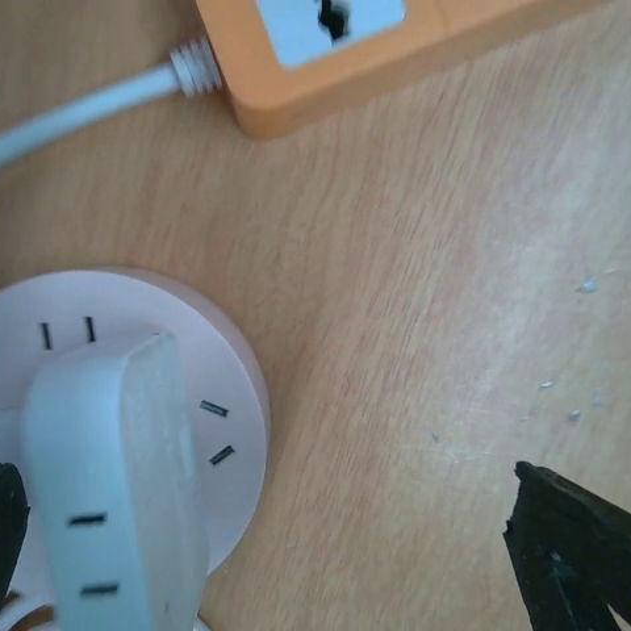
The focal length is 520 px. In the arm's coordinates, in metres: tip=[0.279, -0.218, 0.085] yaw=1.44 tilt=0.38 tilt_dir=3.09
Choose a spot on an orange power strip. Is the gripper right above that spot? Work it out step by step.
Orange power strip: at (280, 92)
Spot straight below the gripper: (269, 422)
Offset right in the image ~ 0.002 m
Offset up in the image ~ 0.086 m
Image right, in the arm's axes = (cos(yaw), sin(yaw)) = (cos(1.44), sin(1.44)) = (0.130, 0.991)
Image up, in the arm's axes = (-sin(yaw), cos(yaw)) = (-0.991, 0.130)
Move = offset right * image right + offset up * image up = 0.002 * (0.130, 0.991) + 0.086 * (-0.991, 0.130) = (-0.085, 0.013) m
Target = tip + move = (0.279, -0.218) + (-0.085, 0.013) = (0.194, -0.205) m
Distance to move = sqrt((-0.085)**2 + 0.013**2) = 0.086 m
Lined up (within 0.02 m)? 0.086 >= 0.02, so no
